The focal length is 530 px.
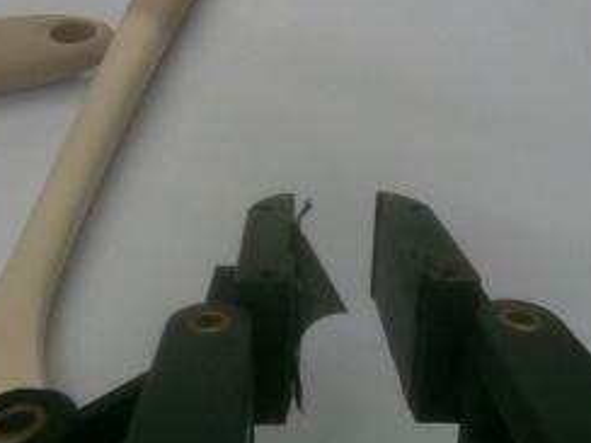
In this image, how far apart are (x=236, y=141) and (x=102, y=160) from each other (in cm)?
4.4

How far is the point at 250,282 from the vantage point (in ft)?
0.248

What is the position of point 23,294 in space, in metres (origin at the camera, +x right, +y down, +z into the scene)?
(-0.074, 0.020, 0.142)

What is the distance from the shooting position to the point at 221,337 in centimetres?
6.7

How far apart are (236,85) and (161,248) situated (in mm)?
64

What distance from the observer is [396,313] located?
87 millimetres

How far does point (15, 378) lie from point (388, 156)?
0.430 feet

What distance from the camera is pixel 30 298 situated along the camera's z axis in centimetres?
14.2

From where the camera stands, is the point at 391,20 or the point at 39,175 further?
the point at 391,20

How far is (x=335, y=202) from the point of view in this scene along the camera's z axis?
0.575 feet

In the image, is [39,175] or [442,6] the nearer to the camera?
[39,175]

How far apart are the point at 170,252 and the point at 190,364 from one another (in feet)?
0.345

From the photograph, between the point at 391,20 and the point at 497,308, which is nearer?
the point at 497,308

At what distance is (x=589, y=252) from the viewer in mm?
181

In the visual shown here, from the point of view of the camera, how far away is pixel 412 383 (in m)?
0.079

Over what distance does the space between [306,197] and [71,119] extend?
0.083 meters

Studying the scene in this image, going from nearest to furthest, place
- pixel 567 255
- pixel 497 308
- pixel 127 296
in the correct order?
1. pixel 497 308
2. pixel 127 296
3. pixel 567 255

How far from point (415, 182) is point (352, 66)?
0.164ft

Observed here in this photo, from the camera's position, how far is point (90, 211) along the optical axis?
0.164 meters

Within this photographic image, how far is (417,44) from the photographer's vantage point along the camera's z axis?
0.201 meters

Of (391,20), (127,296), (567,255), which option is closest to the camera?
(127,296)

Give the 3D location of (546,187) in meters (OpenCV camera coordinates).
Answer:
(0.089, -0.012, 0.187)

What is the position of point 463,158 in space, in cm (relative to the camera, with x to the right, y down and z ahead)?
(6.0, -2.2, 18.6)
